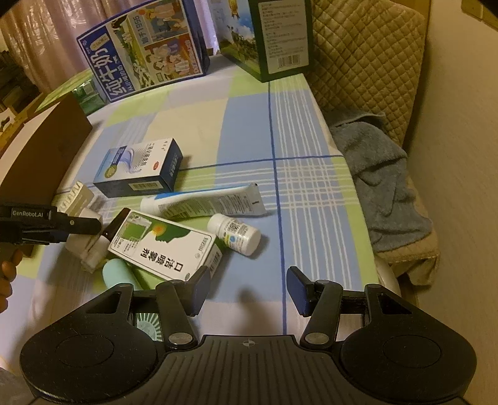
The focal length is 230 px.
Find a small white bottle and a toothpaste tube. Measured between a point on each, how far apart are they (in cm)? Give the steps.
Small white bottle: pixel (241, 236), depth ≈ 20.9 cm
Toothpaste tube: pixel (234, 201), depth ≈ 22.8 cm
Difference across the image ≈ 3.4 cm
Depth difference = 22.8 - 20.9 = 1.9 cm
Total distance = sqrt(difference across the image^2 + depth difference^2) = sqrt(3.4^2 + 1.9^2) = 3.9 cm
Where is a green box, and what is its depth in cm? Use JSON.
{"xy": [267, 37], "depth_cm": 32.7}
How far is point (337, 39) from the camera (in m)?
0.435
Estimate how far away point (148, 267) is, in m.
0.201
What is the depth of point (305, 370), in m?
0.045
